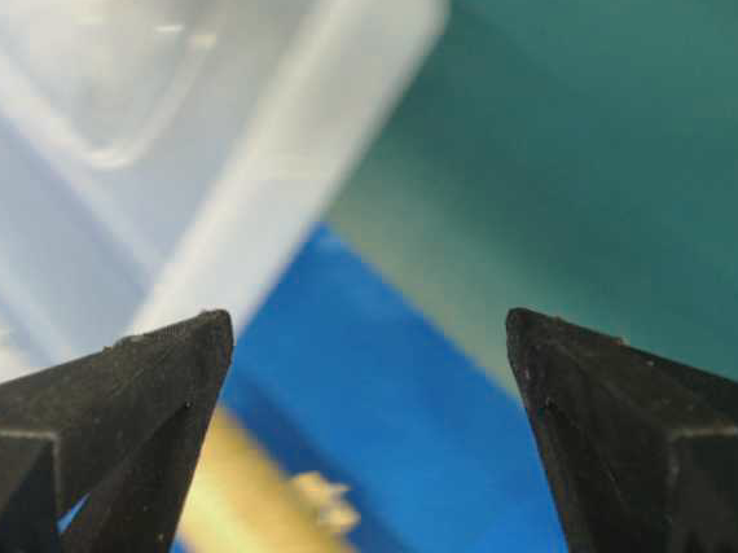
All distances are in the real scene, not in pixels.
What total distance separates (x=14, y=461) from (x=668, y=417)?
0.069 metres

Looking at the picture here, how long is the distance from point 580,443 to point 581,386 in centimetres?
1.6

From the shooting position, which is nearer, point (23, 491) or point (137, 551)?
point (23, 491)

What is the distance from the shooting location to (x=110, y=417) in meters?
0.103

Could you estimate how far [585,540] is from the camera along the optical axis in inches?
4.64

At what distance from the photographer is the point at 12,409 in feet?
0.320

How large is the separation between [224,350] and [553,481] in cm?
6.2

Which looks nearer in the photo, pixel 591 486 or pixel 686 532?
pixel 686 532

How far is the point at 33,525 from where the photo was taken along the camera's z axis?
0.279ft

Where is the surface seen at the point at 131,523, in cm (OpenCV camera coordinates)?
(-3.4, 3.5, 12.0)

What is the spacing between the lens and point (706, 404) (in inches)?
3.76

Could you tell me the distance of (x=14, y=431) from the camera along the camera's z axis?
9.1cm

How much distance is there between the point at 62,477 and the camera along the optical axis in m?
0.091

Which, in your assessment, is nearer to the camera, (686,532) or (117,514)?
(686,532)

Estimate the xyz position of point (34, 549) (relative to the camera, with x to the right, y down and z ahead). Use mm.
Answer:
(-35, 28, 86)

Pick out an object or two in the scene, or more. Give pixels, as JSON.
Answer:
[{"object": "lid", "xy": [163, 128]}]

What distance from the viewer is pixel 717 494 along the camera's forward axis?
0.078 meters

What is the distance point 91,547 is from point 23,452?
37 mm
